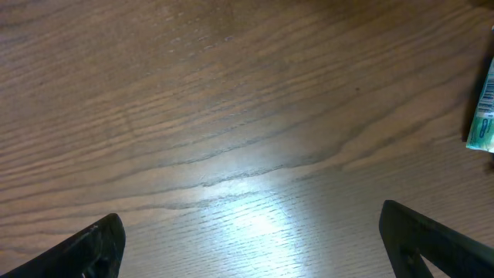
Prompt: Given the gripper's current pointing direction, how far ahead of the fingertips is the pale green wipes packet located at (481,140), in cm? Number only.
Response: 10.8

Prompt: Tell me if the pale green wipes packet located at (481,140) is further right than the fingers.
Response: Yes

